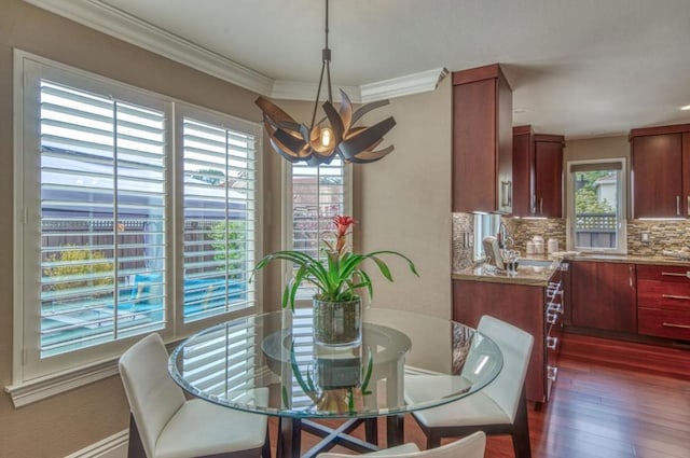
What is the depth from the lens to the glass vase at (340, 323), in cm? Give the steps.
Edges: (313, 320), (362, 320)
Real size across the line of sight ~ 22.8 cm
Size in pixels = 362 - 313 = 49 px
Focal length ~ 380 px
Depth = focal length * real size / size in pixels = 380 * 22.8 / 49 = 176.8 cm
